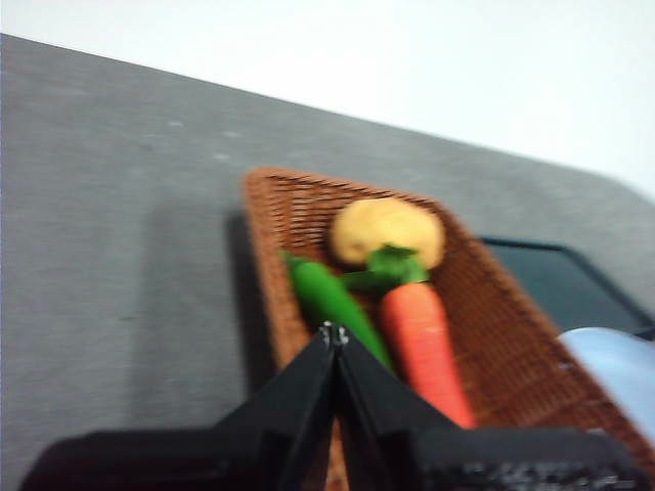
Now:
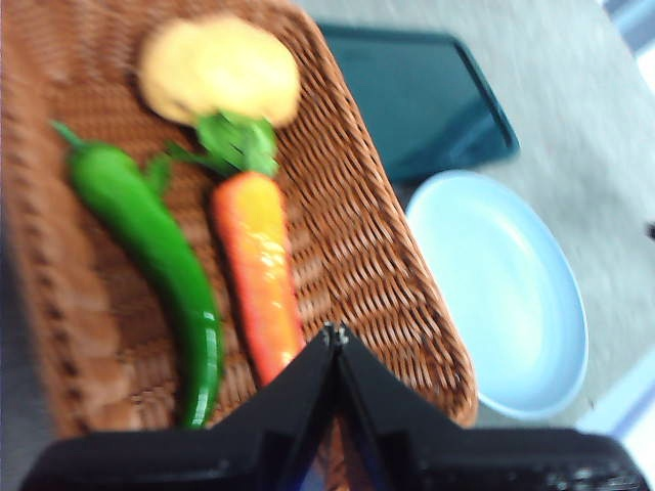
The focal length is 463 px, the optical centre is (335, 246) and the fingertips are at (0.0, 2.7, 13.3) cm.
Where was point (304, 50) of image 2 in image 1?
[445, 224]
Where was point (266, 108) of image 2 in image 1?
[419, 247]
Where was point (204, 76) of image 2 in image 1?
[375, 224]
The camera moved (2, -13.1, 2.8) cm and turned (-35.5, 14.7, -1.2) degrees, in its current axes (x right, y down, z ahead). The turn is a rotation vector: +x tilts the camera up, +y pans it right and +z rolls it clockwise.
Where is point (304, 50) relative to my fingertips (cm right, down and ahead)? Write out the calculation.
Same point in image 1: (445, 224)
Lens distortion: small
Corrected for the turn = (445, 224) rotated by (35.5, -14.7, 1.2) degrees = (337, -112)
Disparity in y = -112 - 50 = -162 px
Pixels from centre = -112 - 246 = -358 px
Depth = (focal length * move down - pixels from centre * move ahead) / disparity = (463 * (-13.1) - (-358) * 2.8) / (-162) = (-6065.3 - (-1002.4)) / (-162) = -5062.9 / (-162) = 31.3 cm
Right of the camera = (x - centre x) * depth / focal length = (304 - 335) * 31.3 / 463 = -2.1 cm
Down from the camera = (y - centre y) * depth / focal length = (50 - 246) * 31.3 / 463 = -13.3 cm
Offset = (right, down, depth) - fingertips = (-2.1, -13.3, 31.3) - (0.0, 2.7, 13.3) = (-2.1, -16.0, 18.0) cm
Is that point where the fingertips would close? no
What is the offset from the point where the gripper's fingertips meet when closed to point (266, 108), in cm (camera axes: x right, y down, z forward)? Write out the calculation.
Same point in image 1: (419, 247)
Lens distortion: small
Corrected for the turn = (419, 247) rotated by (35.5, -14.7, 1.2) degrees = (304, -81)
Disparity in y = -81 - 108 = -189 px
Pixels from centre = -81 - 246 = -327 px
Depth = (focal length * move down - pixels from centre * move ahead) / disparity = (463 * (-13.1) - (-327) * 2.8) / (-189) = (-6065.3 - (-915.6)) / (-189) = -5149.7 / (-189) = 27.2 cm
Right of the camera = (x - centre x) * depth / focal length = (266 - 335) * 27.2 / 463 = -4.1 cm
Down from the camera = (y - centre y) * depth / focal length = (108 - 246) * 27.2 / 463 = -8.1 cm
Offset = (right, down, depth) - fingertips = (-4.1, -8.1, 27.2) - (0.0, 2.7, 13.3) = (-4.1, -10.8, 13.9) cm
Is that point where the fingertips would close? no
